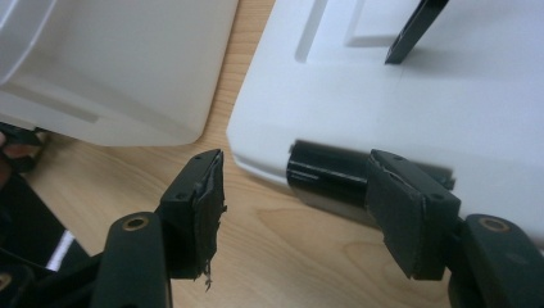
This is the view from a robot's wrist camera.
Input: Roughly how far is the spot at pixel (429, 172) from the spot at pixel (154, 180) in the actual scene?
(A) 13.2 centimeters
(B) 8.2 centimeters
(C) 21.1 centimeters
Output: C
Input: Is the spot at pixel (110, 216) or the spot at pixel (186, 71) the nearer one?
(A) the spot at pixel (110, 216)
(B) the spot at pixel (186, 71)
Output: B
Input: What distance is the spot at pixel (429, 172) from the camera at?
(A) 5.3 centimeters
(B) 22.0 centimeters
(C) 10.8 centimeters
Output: C
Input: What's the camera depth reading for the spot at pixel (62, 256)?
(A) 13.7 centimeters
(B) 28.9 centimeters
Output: B
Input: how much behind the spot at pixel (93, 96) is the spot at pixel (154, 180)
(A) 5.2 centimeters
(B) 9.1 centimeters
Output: B
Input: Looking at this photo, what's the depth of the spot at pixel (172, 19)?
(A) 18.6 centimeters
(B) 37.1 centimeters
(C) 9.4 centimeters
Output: A
